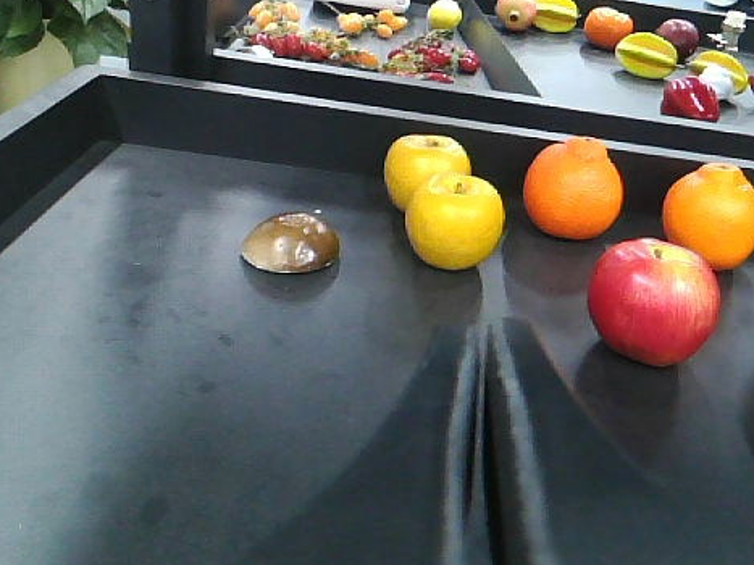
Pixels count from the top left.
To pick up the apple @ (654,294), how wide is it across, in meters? Something like 0.095 m.
